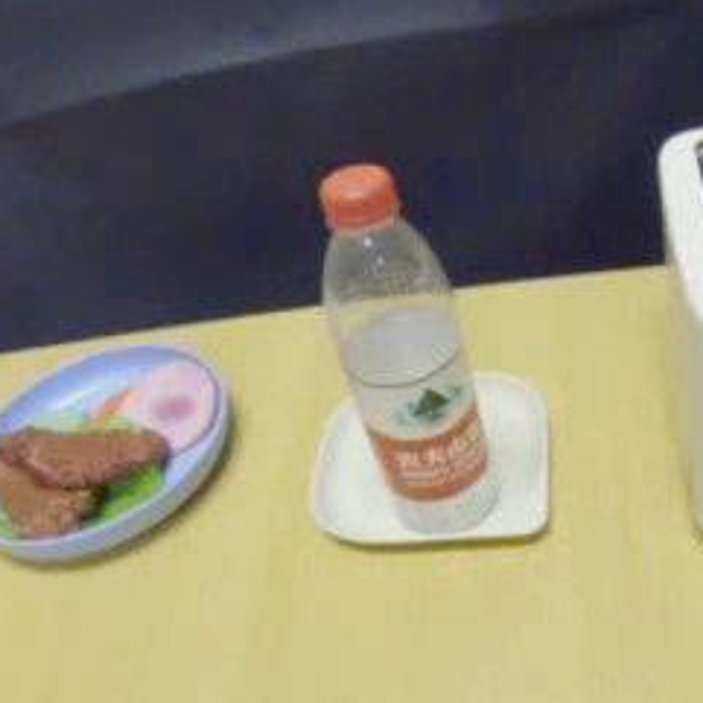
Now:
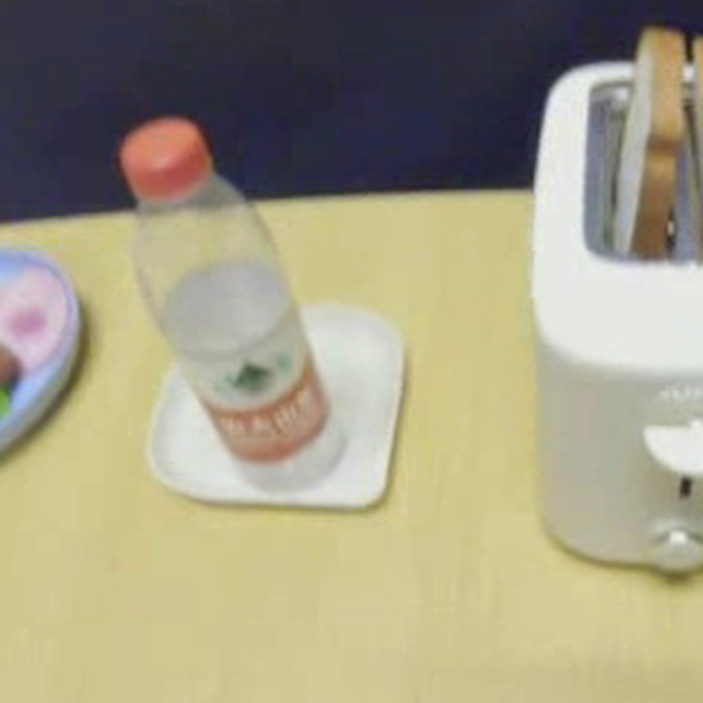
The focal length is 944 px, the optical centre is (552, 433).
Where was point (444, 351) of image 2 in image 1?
[581, 409]
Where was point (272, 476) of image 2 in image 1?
[437, 518]
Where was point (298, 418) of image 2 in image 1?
[466, 454]
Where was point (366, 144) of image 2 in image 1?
[469, 242]
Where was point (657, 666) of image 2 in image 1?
out of view
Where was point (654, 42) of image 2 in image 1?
out of view
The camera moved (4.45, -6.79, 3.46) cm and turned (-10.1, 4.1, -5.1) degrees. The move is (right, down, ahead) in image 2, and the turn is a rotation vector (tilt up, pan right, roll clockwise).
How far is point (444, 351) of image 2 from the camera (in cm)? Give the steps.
In image 1: (581, 409)
Lens distortion: too large to triangulate
Estimated depth: about 53.7 cm
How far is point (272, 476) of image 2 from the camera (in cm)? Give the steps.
In image 1: (437, 518)
Lens distortion: too large to triangulate
Estimated depth: about 45.8 cm
